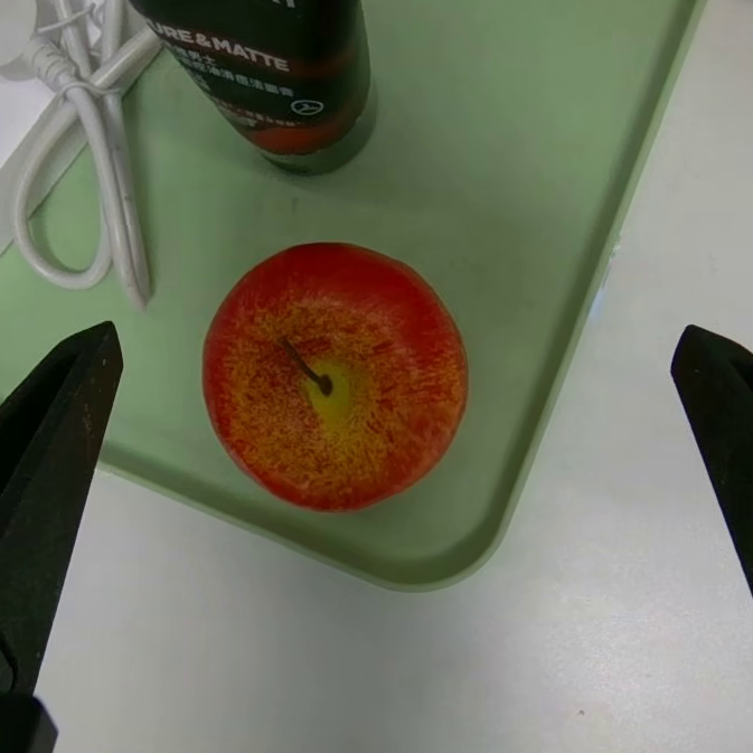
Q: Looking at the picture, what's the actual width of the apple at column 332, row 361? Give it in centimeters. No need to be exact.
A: about 7 centimeters
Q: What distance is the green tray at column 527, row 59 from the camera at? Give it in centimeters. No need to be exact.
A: about 25 centimeters
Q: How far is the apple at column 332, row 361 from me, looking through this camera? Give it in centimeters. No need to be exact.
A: about 20 centimeters
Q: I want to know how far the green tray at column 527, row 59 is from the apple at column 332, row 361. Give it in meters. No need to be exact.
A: about 0.14 meters
